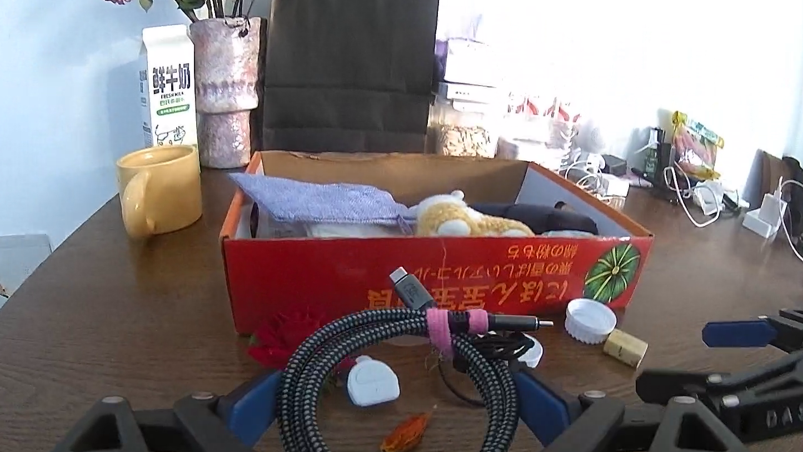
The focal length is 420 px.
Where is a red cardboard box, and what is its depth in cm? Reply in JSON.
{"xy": [348, 268], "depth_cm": 24.7}
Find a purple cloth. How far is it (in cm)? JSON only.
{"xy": [320, 201], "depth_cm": 30.0}
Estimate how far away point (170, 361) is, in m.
0.230
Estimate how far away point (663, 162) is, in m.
0.761
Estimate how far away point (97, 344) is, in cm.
23.1
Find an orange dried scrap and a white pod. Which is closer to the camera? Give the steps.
Orange dried scrap: pixel (406, 435), depth: about 19.3 cm
White pod: pixel (373, 382), depth: about 22.0 cm
Depths: 19.3 < 22.0
Answer: orange dried scrap
